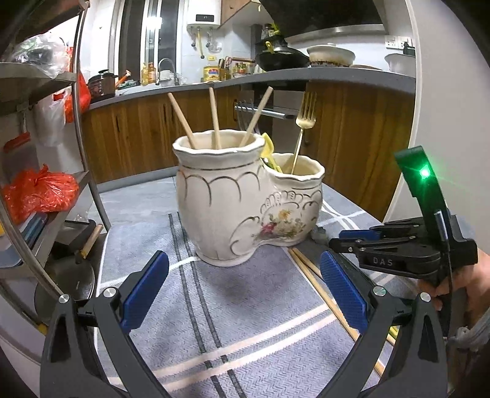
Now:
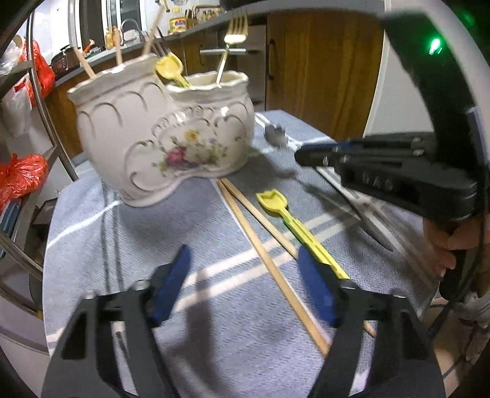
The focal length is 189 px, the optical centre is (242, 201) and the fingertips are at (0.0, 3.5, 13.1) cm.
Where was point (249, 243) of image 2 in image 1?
[321, 299]
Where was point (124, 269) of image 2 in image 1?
[216, 322]
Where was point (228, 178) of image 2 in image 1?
[297, 247]
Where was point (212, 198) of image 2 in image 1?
[287, 264]
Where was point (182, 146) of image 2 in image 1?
[274, 222]
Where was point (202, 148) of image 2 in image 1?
[288, 225]
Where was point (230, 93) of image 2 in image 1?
[315, 183]
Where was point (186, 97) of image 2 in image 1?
[285, 182]
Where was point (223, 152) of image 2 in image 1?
[301, 229]
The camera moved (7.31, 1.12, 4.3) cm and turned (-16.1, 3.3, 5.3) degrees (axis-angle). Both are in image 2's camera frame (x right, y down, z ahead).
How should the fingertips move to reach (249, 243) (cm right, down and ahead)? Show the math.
In image 1: (321, 299)
Lens distortion: too large to triangulate
Depth ≈ 14.5 cm
Right of the camera = (x - centre x) × depth / focal length = (249 - 242) × 14.5 / 189 = 0.5 cm
Down from the camera = (y - centre y) × depth / focal length = (243 - 201) × 14.5 / 189 = 3.2 cm
Offset = (right, down, depth) - fingertips = (0.5, 3.2, 14.5) - (0.0, 3.5, 13.1) = (0.5, -0.3, 1.4) cm
If I closed now, would that point be between the fingertips? maybe
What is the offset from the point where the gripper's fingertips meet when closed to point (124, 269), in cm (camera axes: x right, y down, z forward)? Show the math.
In image 1: (216, 322)
Lens distortion: too large to triangulate
Depth ≈ 12.7 cm
Right of the camera ≈ -9.8 cm
Down from the camera ≈ 5.7 cm
Offset = (right, down, depth) - fingertips = (-9.8, 5.7, 12.7) - (0.0, 3.5, 13.1) = (-9.8, 2.2, -0.4) cm
If I closed now, would that point be between the fingertips? no
